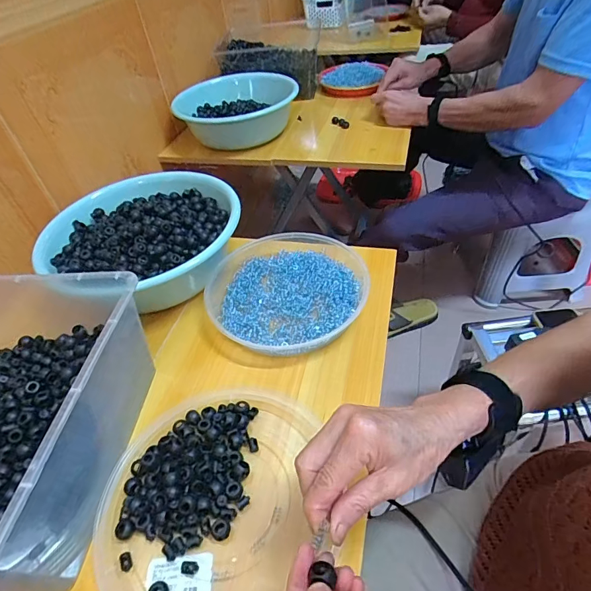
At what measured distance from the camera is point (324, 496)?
0.257 metres

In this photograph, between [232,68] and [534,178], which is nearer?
[534,178]

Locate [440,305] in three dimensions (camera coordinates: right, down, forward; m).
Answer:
(0.423, 0.030, 1.154)

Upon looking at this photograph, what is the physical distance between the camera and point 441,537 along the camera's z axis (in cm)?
40.6

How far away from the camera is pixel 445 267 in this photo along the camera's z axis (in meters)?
1.276

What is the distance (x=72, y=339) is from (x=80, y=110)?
48.9 cm

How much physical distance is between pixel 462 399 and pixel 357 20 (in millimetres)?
1578

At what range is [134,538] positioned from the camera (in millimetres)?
376

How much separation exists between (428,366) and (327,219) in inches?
25.22

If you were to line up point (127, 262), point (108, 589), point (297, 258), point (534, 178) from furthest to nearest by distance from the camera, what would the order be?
point (534, 178) > point (297, 258) > point (127, 262) > point (108, 589)

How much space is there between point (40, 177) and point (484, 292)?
1.093 metres

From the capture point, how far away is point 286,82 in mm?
934

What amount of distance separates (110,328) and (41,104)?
19.58 inches

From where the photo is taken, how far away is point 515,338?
659 millimetres

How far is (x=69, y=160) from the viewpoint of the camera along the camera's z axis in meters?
0.718

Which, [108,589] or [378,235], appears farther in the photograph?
[378,235]

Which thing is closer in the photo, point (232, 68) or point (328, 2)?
point (232, 68)

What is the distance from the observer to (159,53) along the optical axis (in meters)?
0.931

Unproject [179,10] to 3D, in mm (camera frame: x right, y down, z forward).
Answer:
(-286, -701, 974)

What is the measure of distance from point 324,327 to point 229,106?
678 mm

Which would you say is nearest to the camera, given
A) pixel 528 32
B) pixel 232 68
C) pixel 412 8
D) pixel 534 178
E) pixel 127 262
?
pixel 127 262

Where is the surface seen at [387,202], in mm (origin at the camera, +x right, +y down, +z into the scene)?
(352, -357, 1519)

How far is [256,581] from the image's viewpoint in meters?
0.344
